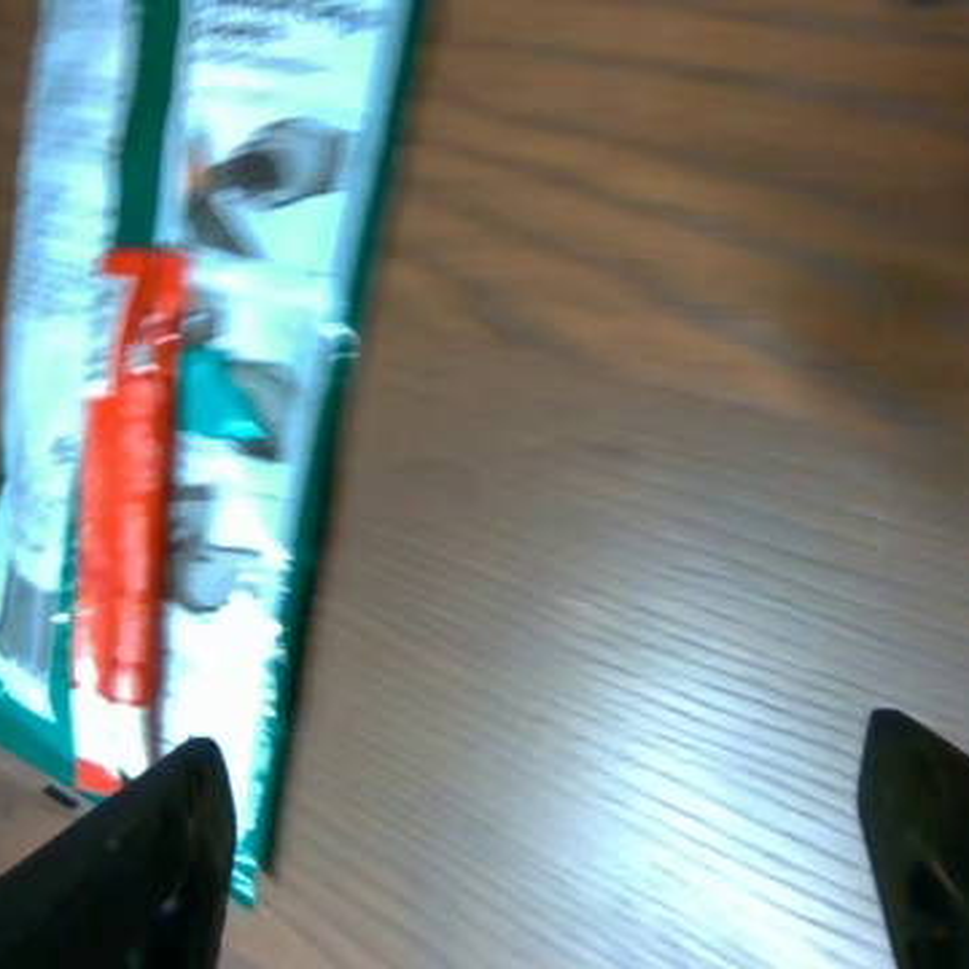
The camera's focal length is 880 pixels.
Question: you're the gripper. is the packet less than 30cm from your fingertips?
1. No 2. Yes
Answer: 2

